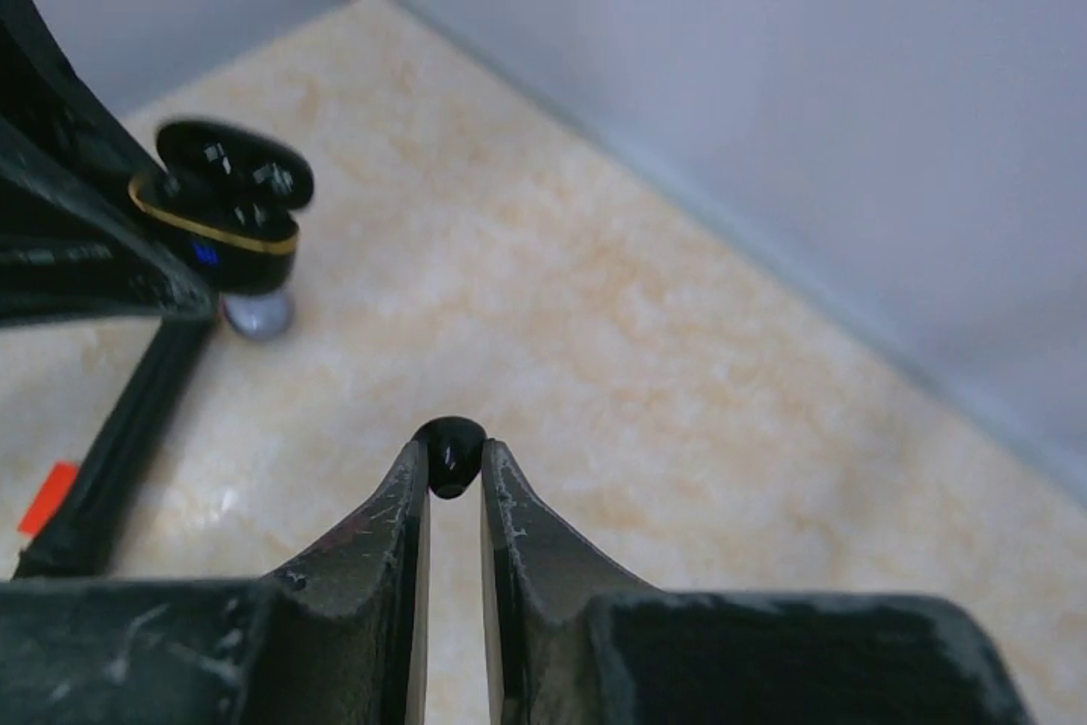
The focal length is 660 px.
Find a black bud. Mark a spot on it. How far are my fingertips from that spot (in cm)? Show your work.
Where the fingertips would meet: pixel (460, 457), depth ≈ 14.9 cm
Black bud: pixel (452, 437), depth ≈ 14.3 cm
Forward = object depth − fingertip depth = 14.3 − 14.9 = -0.6 cm
Right of the fingertips ≈ -0.2 cm
Down from the fingertips ≈ -0.5 cm
Total distance = √(forward² + right² + down²) = √((-0.6)² + (-0.2)² + (-0.5)²) = 0.8 cm
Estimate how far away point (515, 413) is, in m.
0.485
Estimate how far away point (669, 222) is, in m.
0.575
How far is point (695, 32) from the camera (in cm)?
50.4
